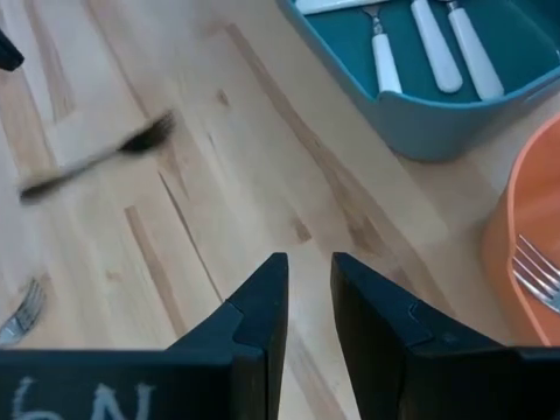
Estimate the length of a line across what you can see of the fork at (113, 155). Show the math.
True size ≈ 16.3 cm
Edges: (27, 202), (174, 123)
Size in the image = √((174 - 27)² + (202 - 123)²) = 167 px
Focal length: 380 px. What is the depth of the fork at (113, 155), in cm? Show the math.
Distance from the camera = focal length · true size / size in the image = 380 · 16.3 / 167 = 37.1 cm
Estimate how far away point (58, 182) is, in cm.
36.3
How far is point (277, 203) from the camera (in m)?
0.309
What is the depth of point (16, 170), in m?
0.378
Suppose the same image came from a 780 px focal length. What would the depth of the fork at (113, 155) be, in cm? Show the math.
Distance from the camera = focal length · true size / size in the image = 780 · 16.3 / 167 = 76.1 cm
